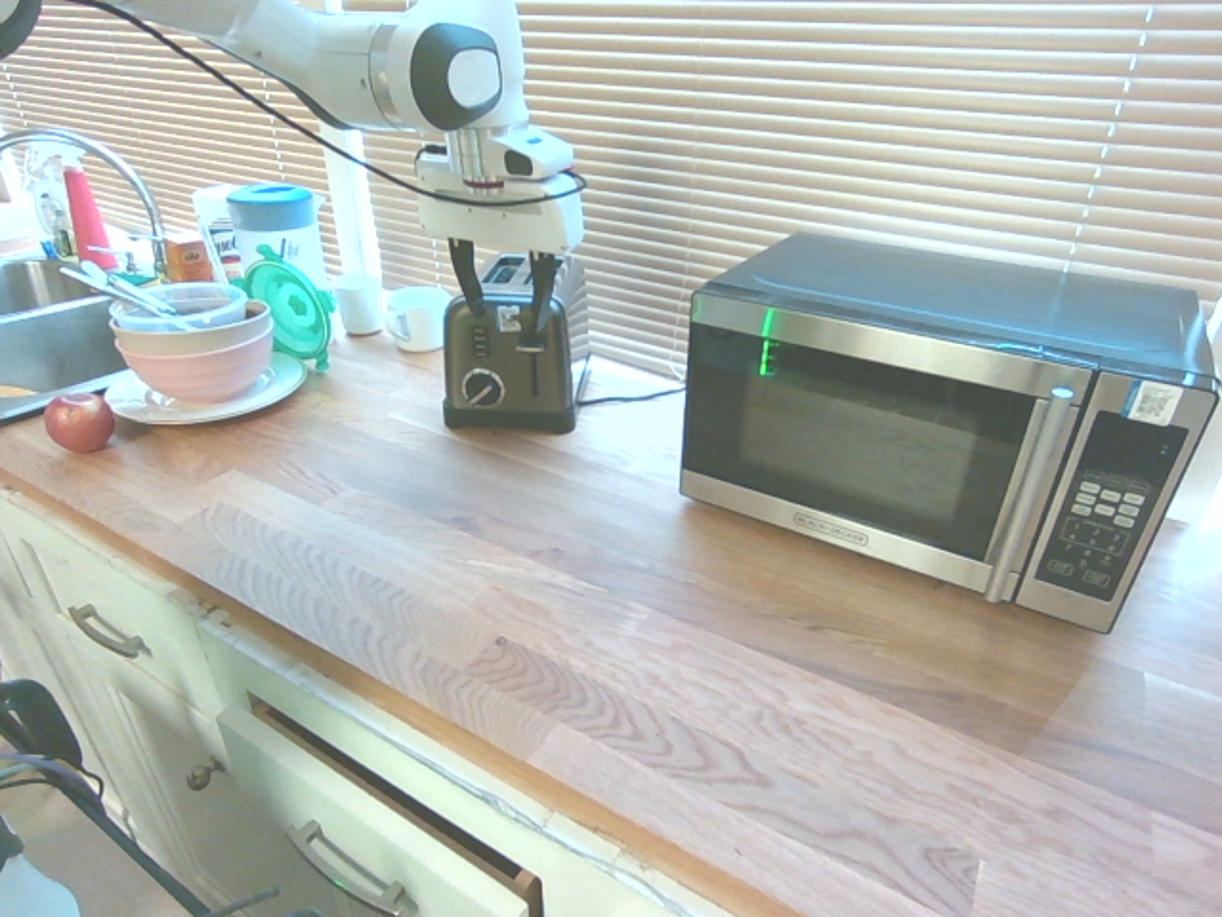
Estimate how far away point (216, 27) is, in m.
0.484
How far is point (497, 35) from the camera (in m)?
0.688
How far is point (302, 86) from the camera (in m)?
0.667
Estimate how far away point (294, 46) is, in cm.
63.7
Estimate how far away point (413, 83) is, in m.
0.625
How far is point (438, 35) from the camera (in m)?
0.621
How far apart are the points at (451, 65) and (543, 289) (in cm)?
25.0
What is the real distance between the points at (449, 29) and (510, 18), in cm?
9.3
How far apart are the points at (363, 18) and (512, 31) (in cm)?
13.3
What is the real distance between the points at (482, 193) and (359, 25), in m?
0.193
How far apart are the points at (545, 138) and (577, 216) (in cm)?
8.2
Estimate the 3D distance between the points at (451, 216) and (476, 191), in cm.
4.8
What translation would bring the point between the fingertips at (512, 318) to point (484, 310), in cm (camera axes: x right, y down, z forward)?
-3.6, -1.1, 1.3
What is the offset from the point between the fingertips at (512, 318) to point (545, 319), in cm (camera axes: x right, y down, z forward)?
4.1, 0.7, -2.8
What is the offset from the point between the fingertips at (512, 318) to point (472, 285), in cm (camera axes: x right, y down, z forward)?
-4.5, -3.6, -1.0
